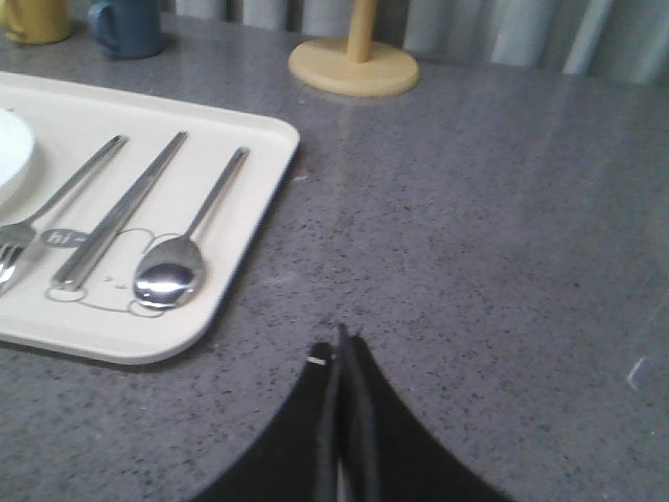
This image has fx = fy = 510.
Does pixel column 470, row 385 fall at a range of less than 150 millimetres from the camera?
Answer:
Nope
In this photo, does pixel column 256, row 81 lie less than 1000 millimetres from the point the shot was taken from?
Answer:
Yep
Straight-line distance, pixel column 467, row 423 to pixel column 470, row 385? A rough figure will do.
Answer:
About 22 millimetres, straight-line.
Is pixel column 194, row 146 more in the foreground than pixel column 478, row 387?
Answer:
Nope
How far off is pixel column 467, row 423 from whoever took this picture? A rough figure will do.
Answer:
Looks like 245 millimetres.
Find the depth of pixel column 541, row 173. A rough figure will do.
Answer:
444 millimetres.
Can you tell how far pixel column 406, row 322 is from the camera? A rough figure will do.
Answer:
It's 292 millimetres away.
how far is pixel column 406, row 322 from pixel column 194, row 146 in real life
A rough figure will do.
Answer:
Just about 236 millimetres.
